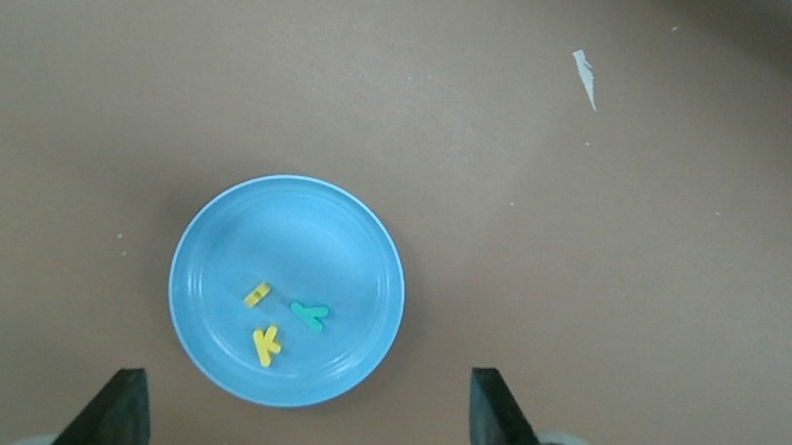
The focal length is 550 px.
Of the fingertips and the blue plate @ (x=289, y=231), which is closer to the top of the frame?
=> The blue plate @ (x=289, y=231) is closer to the top edge than the fingertips.
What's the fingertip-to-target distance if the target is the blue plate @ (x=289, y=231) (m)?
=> About 0.312 m from the blue plate @ (x=289, y=231).
